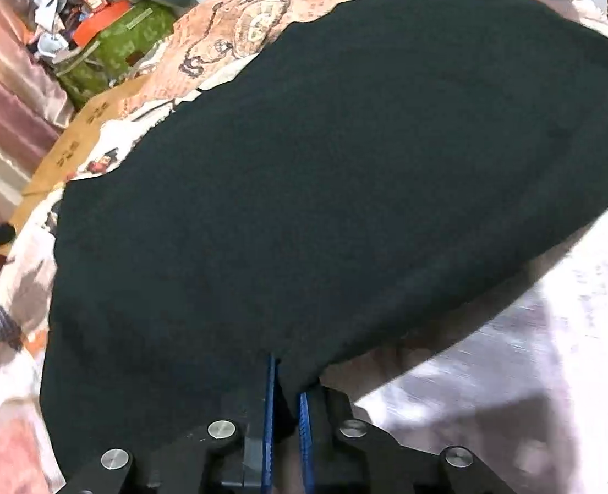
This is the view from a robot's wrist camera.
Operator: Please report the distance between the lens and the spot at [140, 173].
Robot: 0.214 m
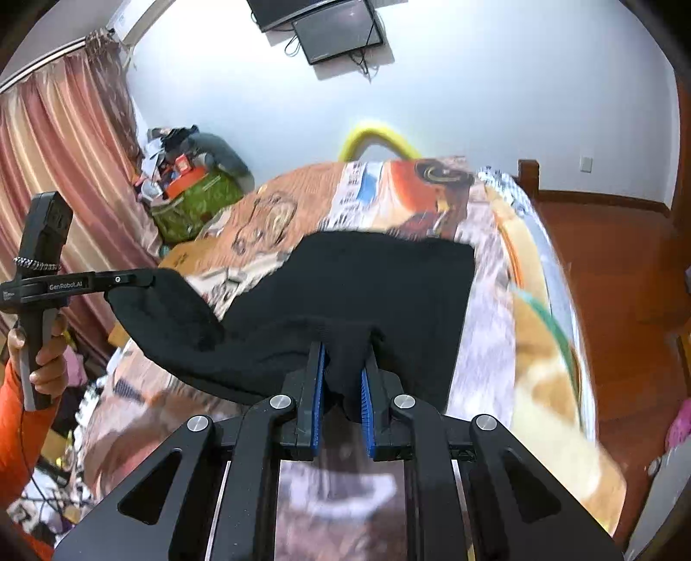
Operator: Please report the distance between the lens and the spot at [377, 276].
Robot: 0.314 m
